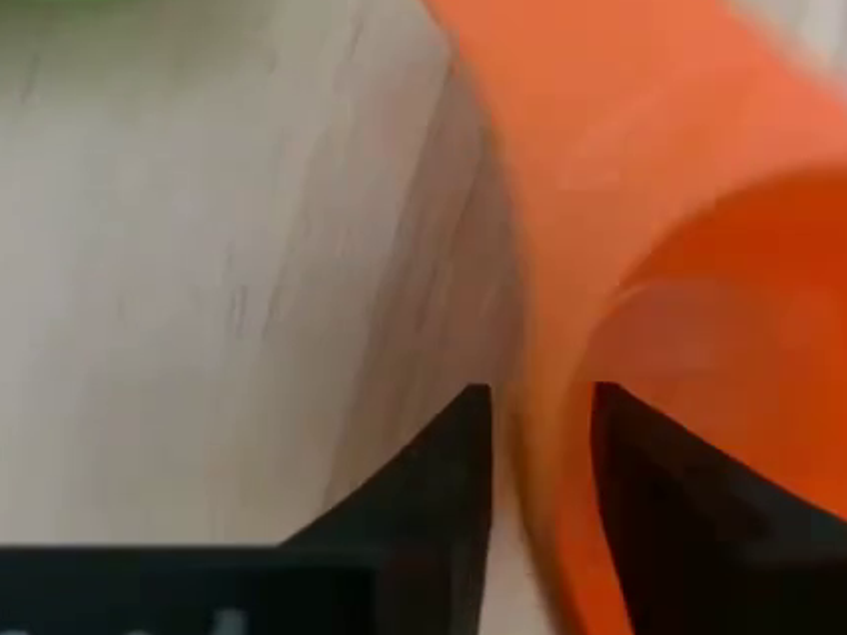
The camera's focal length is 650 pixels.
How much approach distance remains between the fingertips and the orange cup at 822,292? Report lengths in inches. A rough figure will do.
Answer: 1in
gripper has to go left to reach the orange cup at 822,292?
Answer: no
